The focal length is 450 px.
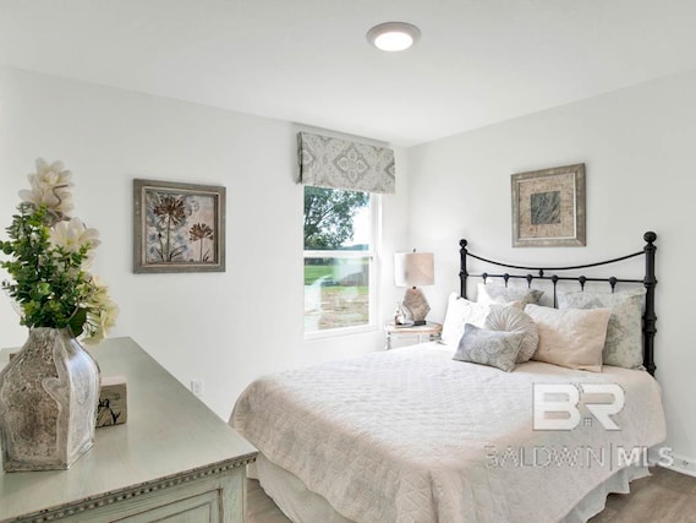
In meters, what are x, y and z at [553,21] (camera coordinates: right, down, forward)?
(0.96, -1.12, 2.08)

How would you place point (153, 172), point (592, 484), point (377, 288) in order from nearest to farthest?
point (592, 484), point (153, 172), point (377, 288)

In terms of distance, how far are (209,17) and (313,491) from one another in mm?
2189

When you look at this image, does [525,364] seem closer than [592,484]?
No

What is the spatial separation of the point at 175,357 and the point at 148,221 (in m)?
0.96

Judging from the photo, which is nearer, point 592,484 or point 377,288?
point 592,484

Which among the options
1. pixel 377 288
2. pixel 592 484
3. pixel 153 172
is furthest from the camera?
pixel 377 288

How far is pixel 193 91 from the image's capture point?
2997mm

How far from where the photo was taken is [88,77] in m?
2.79

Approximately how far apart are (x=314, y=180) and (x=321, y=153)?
0.24m

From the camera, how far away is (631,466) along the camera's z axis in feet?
8.43

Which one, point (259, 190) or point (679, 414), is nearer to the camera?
point (679, 414)

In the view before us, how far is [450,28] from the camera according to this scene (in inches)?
84.3

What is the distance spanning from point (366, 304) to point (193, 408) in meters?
3.16

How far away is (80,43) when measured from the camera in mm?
2334

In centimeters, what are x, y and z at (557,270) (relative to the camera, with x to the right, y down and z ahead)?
(157, 6, 336)

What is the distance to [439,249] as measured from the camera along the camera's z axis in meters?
4.23

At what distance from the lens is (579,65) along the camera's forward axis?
2581mm

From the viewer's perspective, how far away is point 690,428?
2710mm

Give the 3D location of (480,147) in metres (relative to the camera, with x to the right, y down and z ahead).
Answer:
(1.14, -0.98, 3.87)

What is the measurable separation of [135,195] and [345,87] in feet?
5.12

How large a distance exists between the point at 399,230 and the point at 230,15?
280cm

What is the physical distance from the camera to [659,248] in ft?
9.28
